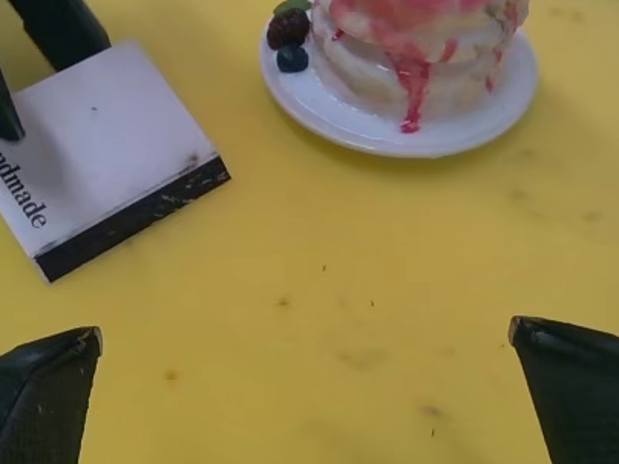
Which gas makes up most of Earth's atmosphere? Nitrogen makes up most of Earth's atmosphere.
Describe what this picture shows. A cake with red drips sits on a white plate on a stained yellow surface, near a white box with black sides, with dark gripper fingers at the lower corners.
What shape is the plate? The plate is round.
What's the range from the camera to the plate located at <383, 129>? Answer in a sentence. It's roughly 25.4 centimetres from the lens.
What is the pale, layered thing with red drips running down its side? It looks like a cake, possibly a toy one.
